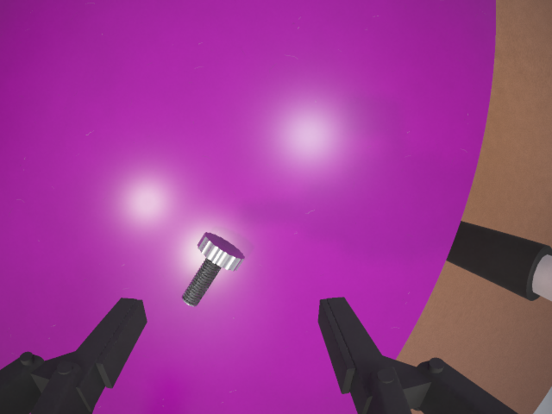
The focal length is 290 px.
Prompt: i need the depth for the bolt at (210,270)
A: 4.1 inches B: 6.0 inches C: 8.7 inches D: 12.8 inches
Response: C: 8.7 inches

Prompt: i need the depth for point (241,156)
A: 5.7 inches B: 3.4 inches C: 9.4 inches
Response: C: 9.4 inches

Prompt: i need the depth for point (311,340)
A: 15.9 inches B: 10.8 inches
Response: B: 10.8 inches

